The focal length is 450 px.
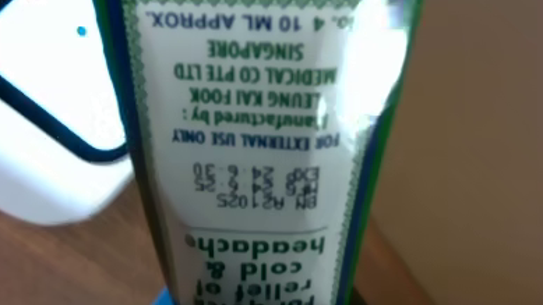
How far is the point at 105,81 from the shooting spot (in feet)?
0.545

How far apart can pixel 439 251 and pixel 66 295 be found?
334 millimetres

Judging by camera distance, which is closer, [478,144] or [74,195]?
[74,195]

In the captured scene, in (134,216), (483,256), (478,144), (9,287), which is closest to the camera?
(9,287)

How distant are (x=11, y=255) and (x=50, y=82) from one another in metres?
0.099

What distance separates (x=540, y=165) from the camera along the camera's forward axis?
288 mm

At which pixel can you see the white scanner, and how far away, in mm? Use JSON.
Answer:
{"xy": [6, 80], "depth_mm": 146}

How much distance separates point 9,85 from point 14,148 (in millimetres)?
22

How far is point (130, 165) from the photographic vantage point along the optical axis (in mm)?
180

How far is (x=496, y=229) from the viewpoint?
0.368 meters

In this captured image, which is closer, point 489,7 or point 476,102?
point 489,7

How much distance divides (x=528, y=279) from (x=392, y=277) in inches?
5.05

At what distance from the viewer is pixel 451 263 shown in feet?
1.465

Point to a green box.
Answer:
(257, 109)

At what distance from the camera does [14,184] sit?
163mm

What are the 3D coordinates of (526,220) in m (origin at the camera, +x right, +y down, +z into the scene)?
(0.189, 0.050, 0.341)

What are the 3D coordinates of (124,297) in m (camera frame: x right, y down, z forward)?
(-0.080, 0.079, 0.252)

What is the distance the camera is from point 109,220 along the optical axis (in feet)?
0.804

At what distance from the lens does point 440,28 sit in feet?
0.779
